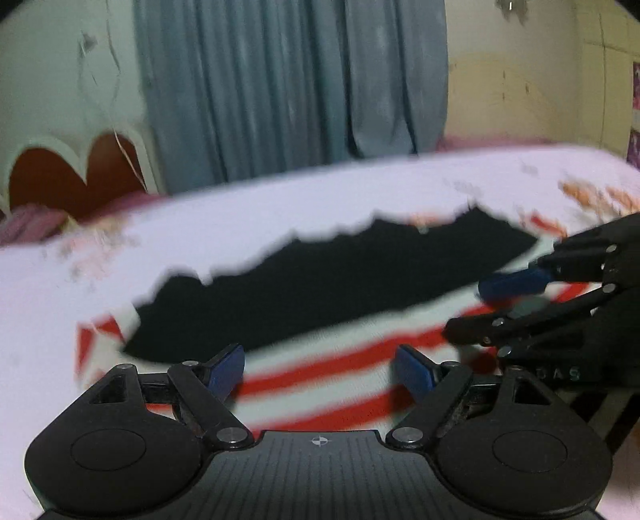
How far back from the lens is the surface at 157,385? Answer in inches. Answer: 3.4
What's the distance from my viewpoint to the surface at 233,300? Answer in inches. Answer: 9.4
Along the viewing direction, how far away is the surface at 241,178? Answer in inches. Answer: 53.7
